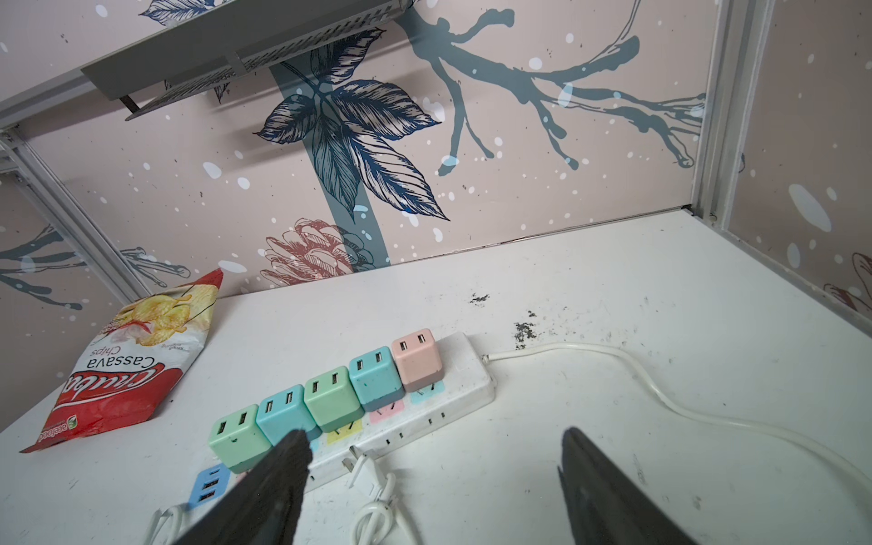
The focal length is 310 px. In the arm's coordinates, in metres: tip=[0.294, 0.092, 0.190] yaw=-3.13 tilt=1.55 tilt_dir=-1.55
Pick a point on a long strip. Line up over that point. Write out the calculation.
Long strip: at (466, 366)
Spot straight below the gripper: below the image
Gap right in the image ≈ -0.002 m
Gap up in the image ≈ 0.169 m
Image right, in the arm's axes = (cos(yaw), sin(yaw)) = (cos(-3.13), sin(-3.13)) = (-1.000, -0.012)
Image up, in the arm's axes = (-sin(yaw), cos(yaw)) = (0.012, -1.000)
Move = gap right * image right + gap up * image up = -0.002 * (-1.000, -0.012) + 0.169 * (0.012, -1.000) = (0.004, -0.169) m
New position = tip + move = (0.294, 0.092) + (0.004, -0.169) = (0.298, -0.077) m
Distance to move = sqrt(0.004^2 + (-0.169)^2) = 0.169 m
Lined up already (within 0.02 m)? 0.169 >= 0.02, so no
